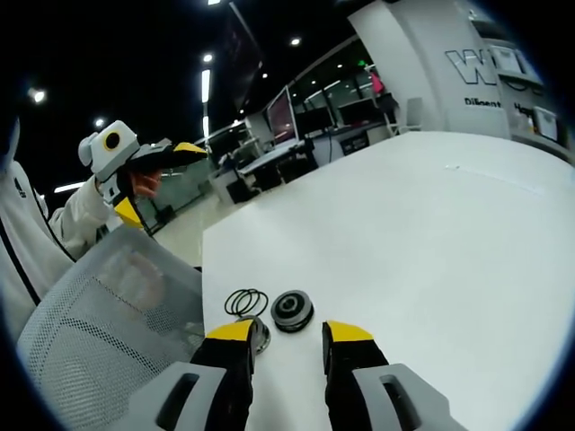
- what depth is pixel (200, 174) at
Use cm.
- 435.6 centimetres.
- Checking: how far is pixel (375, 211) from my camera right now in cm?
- 29.5 centimetres.
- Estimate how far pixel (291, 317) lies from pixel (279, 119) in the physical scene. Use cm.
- 81.5 centimetres.
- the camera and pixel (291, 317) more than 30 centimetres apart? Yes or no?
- No.
